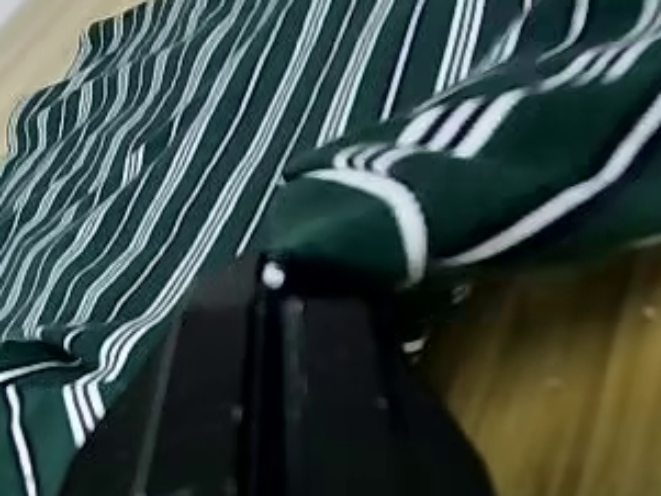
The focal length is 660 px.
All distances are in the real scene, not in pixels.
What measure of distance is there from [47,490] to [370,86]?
0.472 feet

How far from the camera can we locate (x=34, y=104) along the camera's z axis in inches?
16.41

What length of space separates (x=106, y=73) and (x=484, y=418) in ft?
1.095

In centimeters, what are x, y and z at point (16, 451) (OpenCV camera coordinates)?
(-7.9, 5.1, 16.6)

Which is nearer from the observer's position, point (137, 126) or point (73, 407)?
point (73, 407)

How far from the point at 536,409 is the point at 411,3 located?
0.484 feet

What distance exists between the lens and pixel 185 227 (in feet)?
0.721

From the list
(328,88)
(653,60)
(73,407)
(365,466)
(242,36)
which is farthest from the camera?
(242,36)

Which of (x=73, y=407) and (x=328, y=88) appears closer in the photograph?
(x=73, y=407)

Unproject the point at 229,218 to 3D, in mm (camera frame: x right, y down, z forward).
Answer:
(-31, -9, 200)

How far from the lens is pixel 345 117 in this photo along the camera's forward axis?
0.206 meters

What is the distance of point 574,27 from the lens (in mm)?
156

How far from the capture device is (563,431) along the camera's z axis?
127mm

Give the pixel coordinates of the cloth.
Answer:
(475, 170)

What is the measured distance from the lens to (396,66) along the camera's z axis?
207 mm

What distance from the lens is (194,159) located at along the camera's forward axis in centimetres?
24.6

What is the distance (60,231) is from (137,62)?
0.458 ft

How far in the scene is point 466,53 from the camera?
0.192 m
